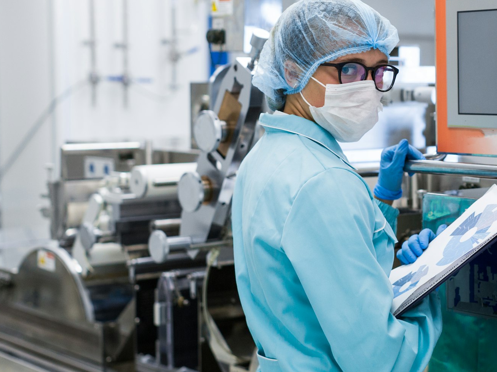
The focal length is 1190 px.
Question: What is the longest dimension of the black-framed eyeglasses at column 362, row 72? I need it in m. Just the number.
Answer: 0.13

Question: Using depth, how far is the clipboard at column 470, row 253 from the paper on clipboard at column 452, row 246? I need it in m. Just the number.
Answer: 0.08

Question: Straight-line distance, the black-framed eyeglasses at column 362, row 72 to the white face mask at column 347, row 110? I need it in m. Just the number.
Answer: 0.07

